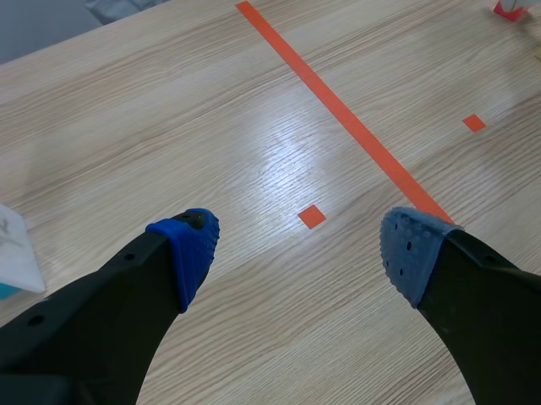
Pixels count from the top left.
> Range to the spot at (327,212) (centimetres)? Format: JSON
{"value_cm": 31.7}
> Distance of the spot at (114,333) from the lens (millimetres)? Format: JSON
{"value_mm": 78}
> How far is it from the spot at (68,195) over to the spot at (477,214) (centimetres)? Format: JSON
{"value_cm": 40.1}
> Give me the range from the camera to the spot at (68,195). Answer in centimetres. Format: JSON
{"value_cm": 33.4}
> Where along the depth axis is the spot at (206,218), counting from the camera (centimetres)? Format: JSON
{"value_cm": 12.0}
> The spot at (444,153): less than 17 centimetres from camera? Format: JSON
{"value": false}
